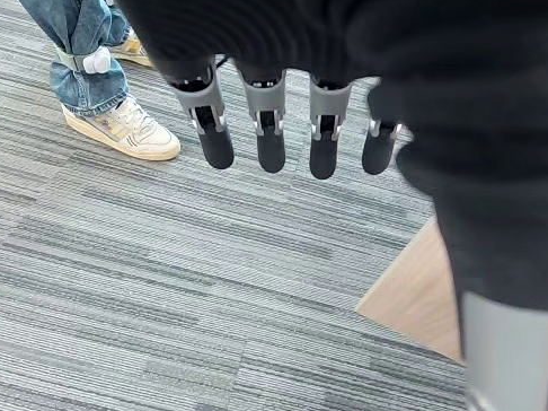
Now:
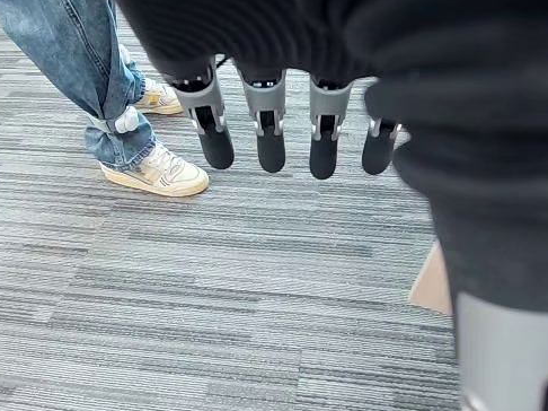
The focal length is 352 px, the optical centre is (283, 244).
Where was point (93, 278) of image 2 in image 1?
[37, 231]
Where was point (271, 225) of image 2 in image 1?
[237, 209]
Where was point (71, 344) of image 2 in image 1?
[5, 299]
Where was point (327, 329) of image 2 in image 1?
[275, 323]
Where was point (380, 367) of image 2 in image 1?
[318, 367]
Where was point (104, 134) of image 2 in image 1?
[70, 72]
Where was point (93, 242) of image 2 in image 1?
[42, 192]
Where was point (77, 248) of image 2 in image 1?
[23, 196]
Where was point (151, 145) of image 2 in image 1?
[122, 95]
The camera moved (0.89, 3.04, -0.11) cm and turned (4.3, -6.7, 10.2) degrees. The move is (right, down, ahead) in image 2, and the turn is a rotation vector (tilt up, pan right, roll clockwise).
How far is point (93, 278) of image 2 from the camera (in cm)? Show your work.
In image 1: (37, 231)
Lens distortion: small
With the camera's turn undone = (37, 231) rotated by (-4.3, 6.7, -10.2) degrees = (97, 295)
Disparity in y = 295 - 278 = 17 px
Pixels from centre = 295 - 244 = 51 px
Depth = (focal length · move down - pixels from centre · move ahead) / disparity = (352 · 3.04 - 51 · (-0.11)) / 17 = (1070.08 - (-5.61)) / 17 = 1075.69 / 17 = 63.3 cm
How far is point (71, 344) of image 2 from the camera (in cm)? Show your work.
In image 1: (5, 299)
Lens distortion: small
With the camera's turn undone = (5, 299) rotated by (-4.3, 6.7, -10.2) degrees = (77, 363)
Disparity in y = 363 - 344 = 19 px
Pixels from centre = 363 - 244 = 119 px
Depth = (focal length · move down - pixels from centre · move ahead) / disparity = (352 · 3.04 - 119 · (-0.11)) / 19 = (1070.08 - (-13.09)) / 19 = 1083.17 / 19 = 57.0 cm
